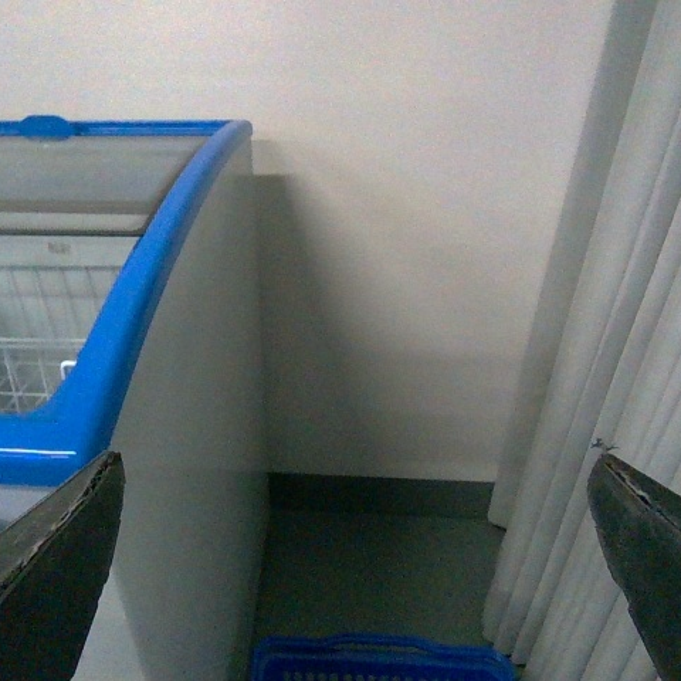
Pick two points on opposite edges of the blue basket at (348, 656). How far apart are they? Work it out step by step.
True size ≈ 33.0 cm
Edge pixels: (254, 657), (504, 657)
Size in pixels = 504 - 254 = 250 px
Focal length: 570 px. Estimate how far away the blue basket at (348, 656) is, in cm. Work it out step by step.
Depth = focal length × true size / size in pixels = 570 × 33.0 / 250 = 75.2 cm
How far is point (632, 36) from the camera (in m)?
0.62
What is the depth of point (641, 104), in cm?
55.4
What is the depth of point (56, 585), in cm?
7.8
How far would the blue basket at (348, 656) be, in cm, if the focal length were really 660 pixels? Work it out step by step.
Depth = focal length × true size / size in pixels = 660 × 33.0 / 250 = 87.1 cm
